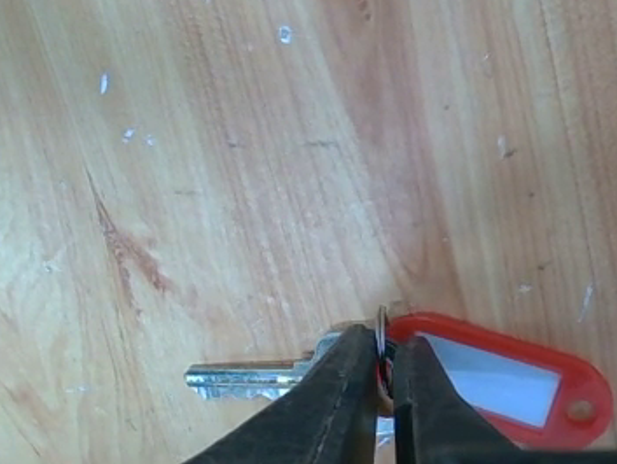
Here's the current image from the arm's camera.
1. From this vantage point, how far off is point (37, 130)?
16.7cm
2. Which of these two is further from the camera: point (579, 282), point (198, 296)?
point (198, 296)
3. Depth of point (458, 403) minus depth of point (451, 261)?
-4.2cm
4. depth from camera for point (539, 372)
14.2cm
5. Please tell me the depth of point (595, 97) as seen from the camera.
12.5cm
